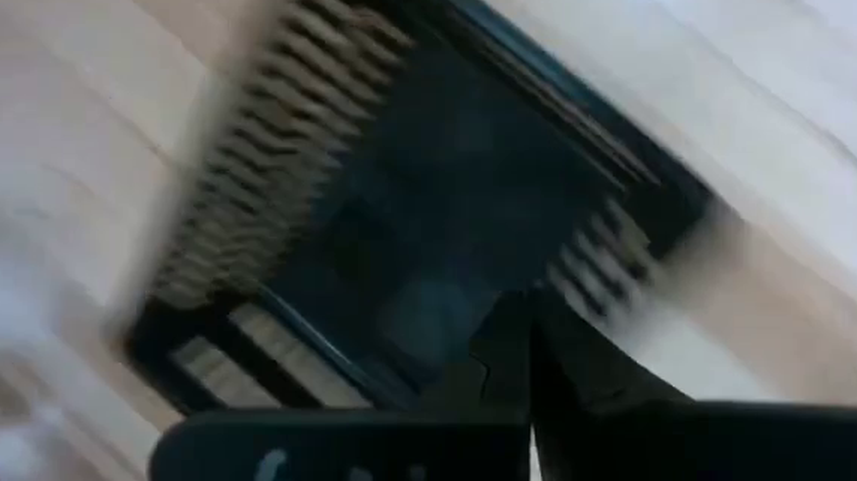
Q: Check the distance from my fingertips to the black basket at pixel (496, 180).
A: approx 6.5 centimetres
